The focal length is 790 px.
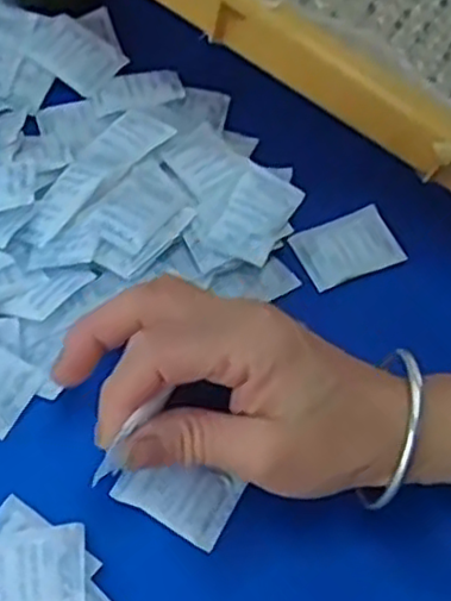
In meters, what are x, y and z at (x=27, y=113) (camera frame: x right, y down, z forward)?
(-0.101, -0.094, 0.422)

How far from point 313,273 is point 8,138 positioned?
156mm

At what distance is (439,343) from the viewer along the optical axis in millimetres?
378

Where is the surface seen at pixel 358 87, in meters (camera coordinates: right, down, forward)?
(0.058, -0.091, 0.363)

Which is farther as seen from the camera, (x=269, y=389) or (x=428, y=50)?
(x=428, y=50)

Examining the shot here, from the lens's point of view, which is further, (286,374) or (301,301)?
(301,301)

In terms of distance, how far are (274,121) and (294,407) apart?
0.189m

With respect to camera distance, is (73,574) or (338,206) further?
(338,206)

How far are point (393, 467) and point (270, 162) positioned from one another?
7.02 inches

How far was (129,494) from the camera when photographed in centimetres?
30.6

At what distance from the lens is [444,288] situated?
380mm

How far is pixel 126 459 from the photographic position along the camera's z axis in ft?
0.887

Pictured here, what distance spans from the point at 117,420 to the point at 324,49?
189mm

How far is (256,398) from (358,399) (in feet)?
0.115

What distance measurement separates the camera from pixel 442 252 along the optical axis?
0.380 meters

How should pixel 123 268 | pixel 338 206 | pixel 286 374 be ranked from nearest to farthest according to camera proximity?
pixel 286 374, pixel 123 268, pixel 338 206

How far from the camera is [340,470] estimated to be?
0.272m

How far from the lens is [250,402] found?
0.273 meters

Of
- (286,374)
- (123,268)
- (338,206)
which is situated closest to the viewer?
(286,374)

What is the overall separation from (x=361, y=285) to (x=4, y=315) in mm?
164

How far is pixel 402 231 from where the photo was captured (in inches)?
15.18

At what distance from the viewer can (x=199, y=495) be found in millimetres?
305

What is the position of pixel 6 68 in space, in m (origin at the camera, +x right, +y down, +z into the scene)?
(-0.114, -0.118, 0.431)
